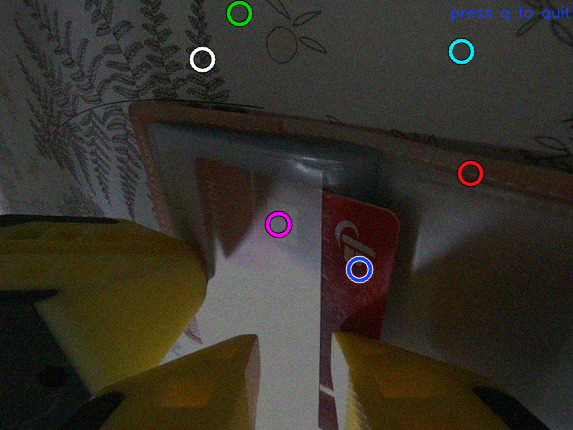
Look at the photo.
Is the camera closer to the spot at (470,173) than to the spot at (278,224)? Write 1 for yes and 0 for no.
1

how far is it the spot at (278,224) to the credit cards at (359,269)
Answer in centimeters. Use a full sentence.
A string stretched from the spot at (278,224) to the credit cards at (359,269) would measure 2.2 centimeters.

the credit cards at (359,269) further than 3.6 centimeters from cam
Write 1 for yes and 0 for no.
1

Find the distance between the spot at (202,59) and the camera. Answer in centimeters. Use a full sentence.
The distance between the lens and the spot at (202,59) is 9.7 centimeters.

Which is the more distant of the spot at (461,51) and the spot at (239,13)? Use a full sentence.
Comparing how far the spot at (461,51) and the spot at (239,13) are from the camera, the farther is the spot at (239,13).

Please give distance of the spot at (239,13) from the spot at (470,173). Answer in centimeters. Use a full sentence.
The real-world distance between the spot at (239,13) and the spot at (470,173) is approximately 6.2 centimeters.

